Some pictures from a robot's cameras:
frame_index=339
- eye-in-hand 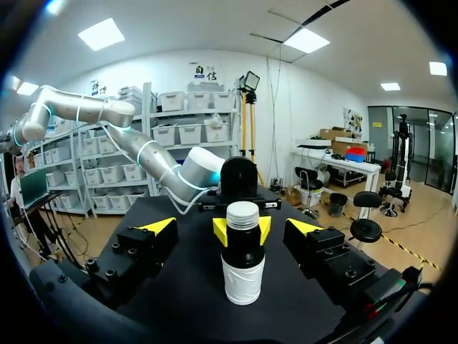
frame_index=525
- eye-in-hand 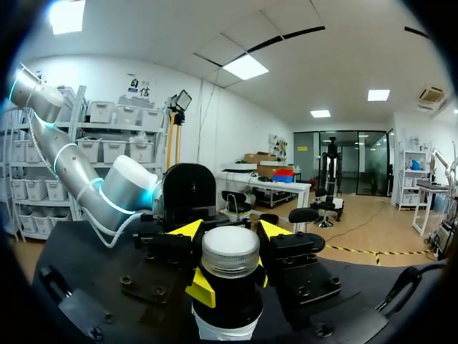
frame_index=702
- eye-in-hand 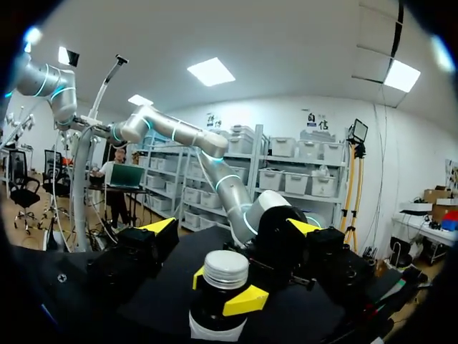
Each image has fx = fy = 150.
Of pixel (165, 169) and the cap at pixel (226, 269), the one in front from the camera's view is the cap at pixel (226, 269).
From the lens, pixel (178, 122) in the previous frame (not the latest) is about 1.8 m away.
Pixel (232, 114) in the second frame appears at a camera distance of 3.1 m.
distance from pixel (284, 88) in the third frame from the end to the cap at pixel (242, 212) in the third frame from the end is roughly 2.9 m
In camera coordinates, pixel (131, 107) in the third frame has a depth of 3.7 m.
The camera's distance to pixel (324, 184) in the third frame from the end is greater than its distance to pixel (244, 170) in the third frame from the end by 2.3 m.
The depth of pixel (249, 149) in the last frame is 2.2 m.
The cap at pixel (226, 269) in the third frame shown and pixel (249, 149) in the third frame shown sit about 2.1 m from each other.
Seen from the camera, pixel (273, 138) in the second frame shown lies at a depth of 4.3 m.
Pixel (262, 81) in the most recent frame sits 2.1 m from the camera.
